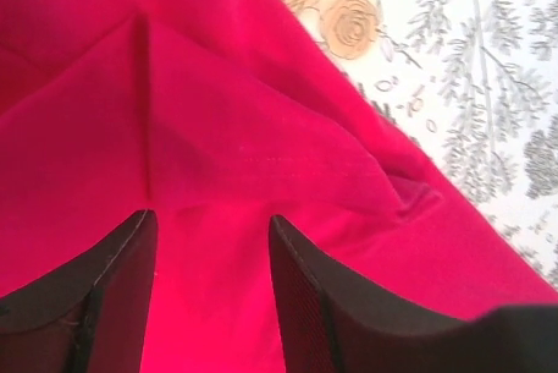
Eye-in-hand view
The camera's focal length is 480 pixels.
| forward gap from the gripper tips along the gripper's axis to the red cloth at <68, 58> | 4.8 centimetres. |
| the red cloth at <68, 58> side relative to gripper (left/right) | Left. |
